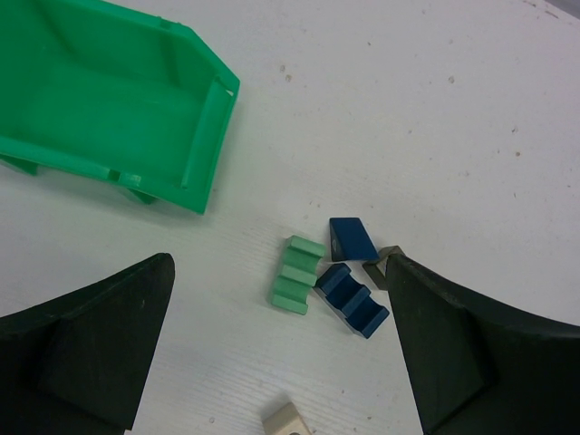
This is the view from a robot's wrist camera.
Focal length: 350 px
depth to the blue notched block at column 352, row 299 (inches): 11.5
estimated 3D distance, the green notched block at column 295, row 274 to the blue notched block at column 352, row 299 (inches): 2.0
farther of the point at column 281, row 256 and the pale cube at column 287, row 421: point at column 281, row 256
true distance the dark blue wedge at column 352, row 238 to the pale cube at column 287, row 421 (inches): 6.1
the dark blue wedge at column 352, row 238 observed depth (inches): 12.1
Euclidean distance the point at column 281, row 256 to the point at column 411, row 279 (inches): 8.0
